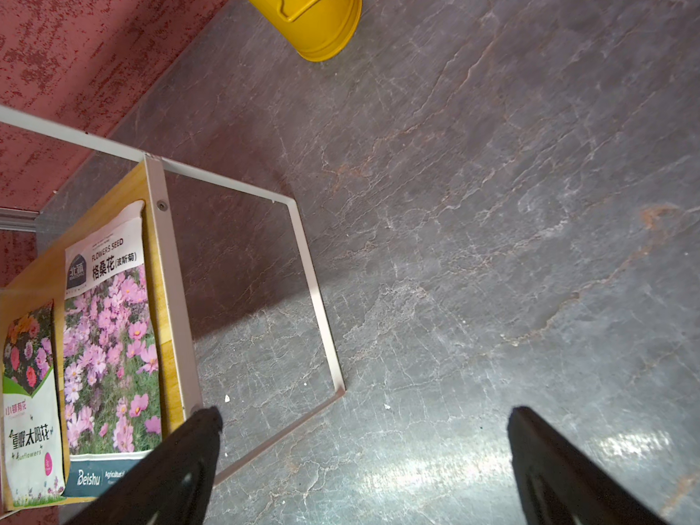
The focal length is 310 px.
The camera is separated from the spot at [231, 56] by 42 cm.
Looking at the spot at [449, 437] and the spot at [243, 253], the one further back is the spot at [243, 253].
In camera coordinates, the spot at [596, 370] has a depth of 22 cm.
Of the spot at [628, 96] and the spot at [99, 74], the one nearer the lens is the spot at [628, 96].
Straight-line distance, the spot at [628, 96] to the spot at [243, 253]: 40 cm.
